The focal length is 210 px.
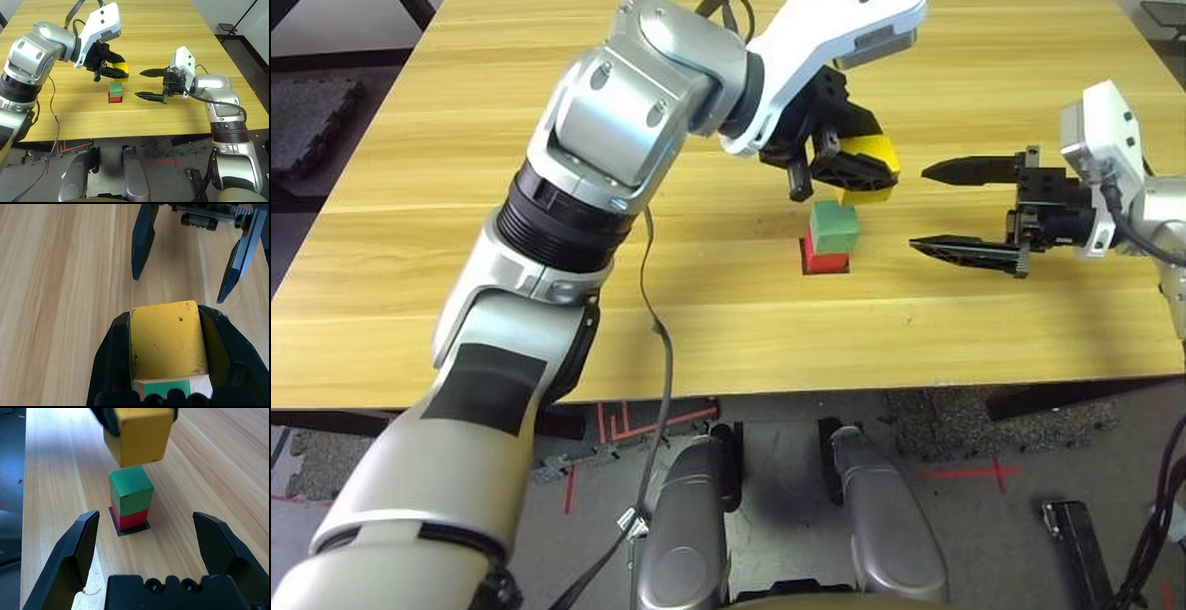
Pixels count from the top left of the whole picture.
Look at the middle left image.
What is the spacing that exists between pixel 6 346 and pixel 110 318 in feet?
0.53

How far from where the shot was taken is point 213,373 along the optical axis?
0.09 m

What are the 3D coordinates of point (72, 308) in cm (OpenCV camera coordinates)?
(-9.3, 0.6, 31.5)

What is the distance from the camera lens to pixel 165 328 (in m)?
0.11

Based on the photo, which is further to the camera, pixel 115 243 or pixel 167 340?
pixel 115 243

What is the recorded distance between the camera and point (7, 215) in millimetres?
425

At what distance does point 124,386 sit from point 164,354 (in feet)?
0.10

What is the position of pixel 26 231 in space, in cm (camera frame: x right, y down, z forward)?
(-20.3, -13.8, 39.8)

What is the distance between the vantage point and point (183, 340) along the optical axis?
0.10 meters

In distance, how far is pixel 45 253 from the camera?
1.205 ft

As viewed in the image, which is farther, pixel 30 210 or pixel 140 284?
pixel 30 210

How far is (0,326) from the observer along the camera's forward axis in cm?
32.4

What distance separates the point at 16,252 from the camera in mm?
381

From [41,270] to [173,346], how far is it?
0.32 meters

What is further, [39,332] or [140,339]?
[39,332]

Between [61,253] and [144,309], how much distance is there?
0.960 ft

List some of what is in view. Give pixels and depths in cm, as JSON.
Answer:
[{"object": "yellow block", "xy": [168, 339], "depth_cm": 10.7}]

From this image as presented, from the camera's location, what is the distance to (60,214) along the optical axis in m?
0.40
